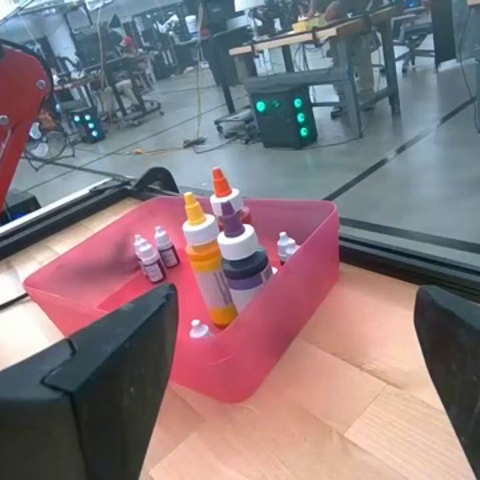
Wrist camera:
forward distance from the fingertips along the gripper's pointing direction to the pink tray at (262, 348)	16.5 cm.
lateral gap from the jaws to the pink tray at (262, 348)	Left 1.1 cm.
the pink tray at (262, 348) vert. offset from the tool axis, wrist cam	Down 12.3 cm.
